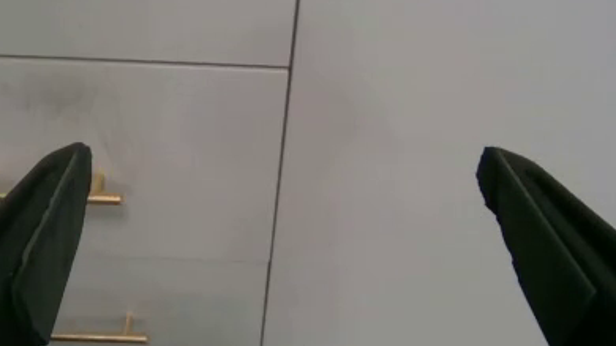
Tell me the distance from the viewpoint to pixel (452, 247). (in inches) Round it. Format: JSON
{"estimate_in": 23}
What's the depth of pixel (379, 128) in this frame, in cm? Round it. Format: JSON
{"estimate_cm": 45}
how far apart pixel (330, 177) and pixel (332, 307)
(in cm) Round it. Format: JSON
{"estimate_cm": 23}
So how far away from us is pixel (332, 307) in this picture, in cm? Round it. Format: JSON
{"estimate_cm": 65}
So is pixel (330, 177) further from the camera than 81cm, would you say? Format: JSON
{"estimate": false}
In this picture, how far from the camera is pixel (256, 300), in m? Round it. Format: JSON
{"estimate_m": 0.63}
